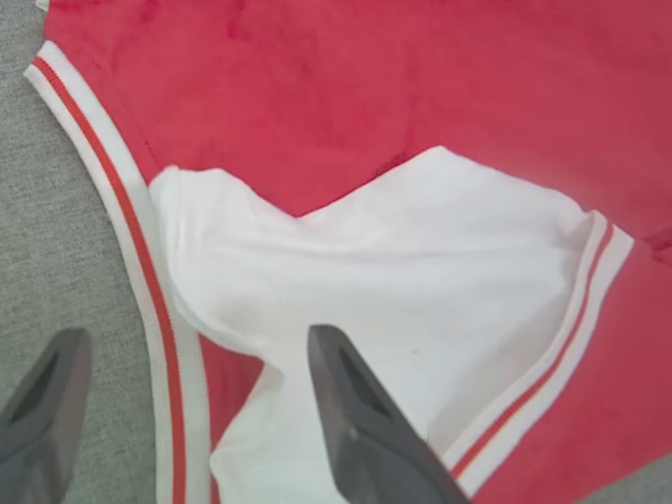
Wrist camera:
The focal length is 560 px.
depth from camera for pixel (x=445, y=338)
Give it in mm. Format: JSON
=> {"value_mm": 172}
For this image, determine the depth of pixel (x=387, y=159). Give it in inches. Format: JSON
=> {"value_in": 7.4}
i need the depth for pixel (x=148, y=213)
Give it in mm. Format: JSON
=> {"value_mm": 162}
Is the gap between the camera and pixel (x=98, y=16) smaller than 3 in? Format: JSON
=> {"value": false}
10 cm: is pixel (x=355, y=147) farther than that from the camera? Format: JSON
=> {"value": true}
